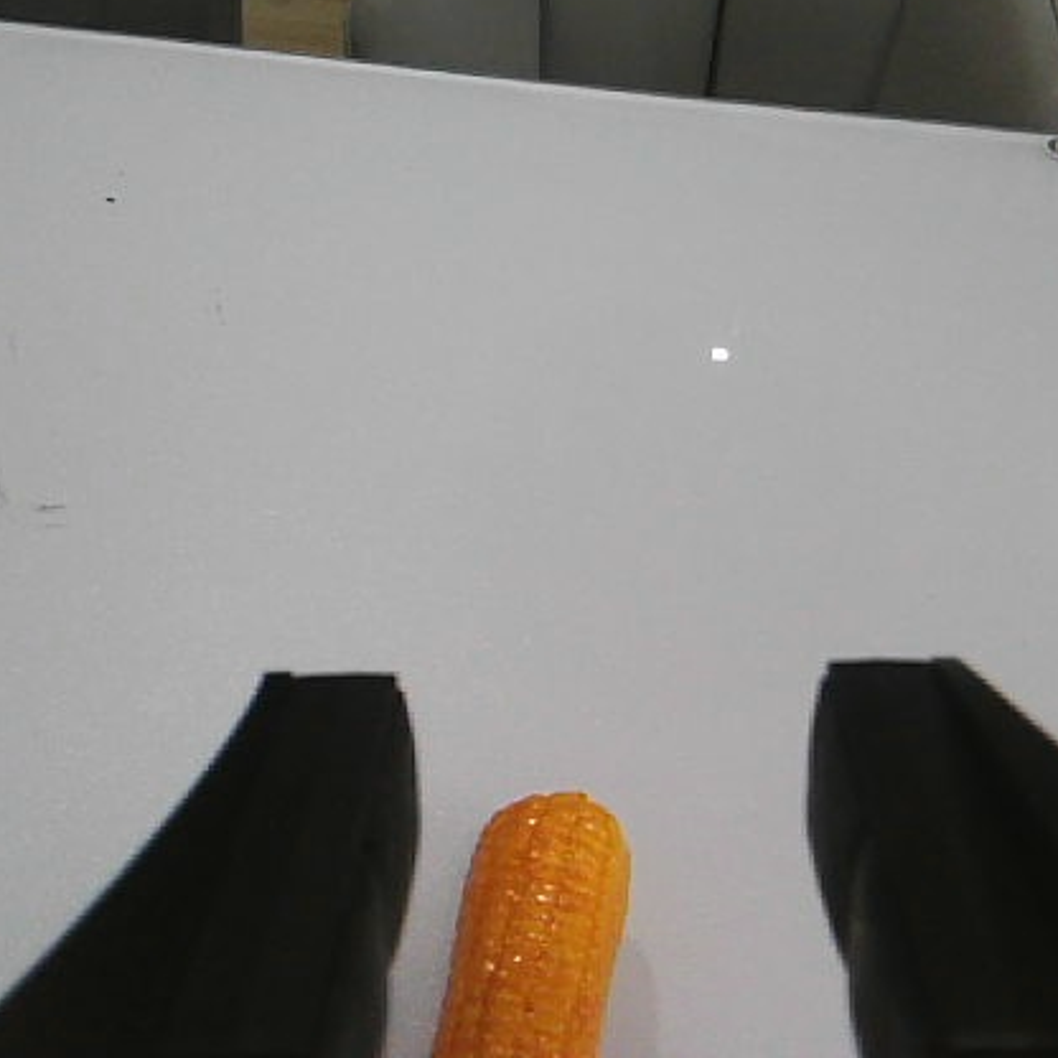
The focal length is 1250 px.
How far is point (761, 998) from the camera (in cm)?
35.1
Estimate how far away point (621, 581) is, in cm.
46.5
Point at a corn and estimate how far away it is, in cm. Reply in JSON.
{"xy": [537, 919], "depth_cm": 31.6}
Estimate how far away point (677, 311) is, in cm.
59.8
